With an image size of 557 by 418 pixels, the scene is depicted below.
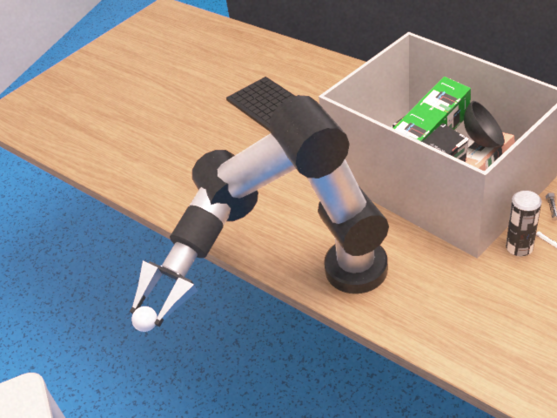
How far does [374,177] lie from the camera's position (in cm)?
152.3

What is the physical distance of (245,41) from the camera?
6.931ft

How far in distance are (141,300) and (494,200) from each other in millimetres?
671

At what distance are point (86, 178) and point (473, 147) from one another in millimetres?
895

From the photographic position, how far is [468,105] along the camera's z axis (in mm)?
1467

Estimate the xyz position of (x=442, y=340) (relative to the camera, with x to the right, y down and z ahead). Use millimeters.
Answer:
(293, 236, 1302)

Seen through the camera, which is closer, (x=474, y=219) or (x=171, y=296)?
(x=171, y=296)

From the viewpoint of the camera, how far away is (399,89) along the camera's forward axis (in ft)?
5.592

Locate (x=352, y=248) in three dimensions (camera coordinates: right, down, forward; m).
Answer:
(0.134, 0.071, 1.315)

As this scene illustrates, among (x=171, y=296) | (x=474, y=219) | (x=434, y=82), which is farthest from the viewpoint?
(x=434, y=82)

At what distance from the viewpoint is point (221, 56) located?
2.071 meters

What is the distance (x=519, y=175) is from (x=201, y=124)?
0.814 metres

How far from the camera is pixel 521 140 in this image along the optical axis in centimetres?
133.0

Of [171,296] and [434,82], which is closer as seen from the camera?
[171,296]

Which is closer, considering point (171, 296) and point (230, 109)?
point (171, 296)

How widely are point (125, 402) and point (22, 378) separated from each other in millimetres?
511

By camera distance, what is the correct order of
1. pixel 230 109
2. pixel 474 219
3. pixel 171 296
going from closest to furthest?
1. pixel 171 296
2. pixel 474 219
3. pixel 230 109

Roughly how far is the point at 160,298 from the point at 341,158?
146.5cm

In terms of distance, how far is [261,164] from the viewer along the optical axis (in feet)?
4.019

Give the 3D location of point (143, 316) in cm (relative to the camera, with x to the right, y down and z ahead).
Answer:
(-22.9, 18.2, 125.6)

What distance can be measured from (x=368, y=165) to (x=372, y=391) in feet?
2.889

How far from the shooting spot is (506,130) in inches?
62.34

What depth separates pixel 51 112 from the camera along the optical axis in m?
1.968
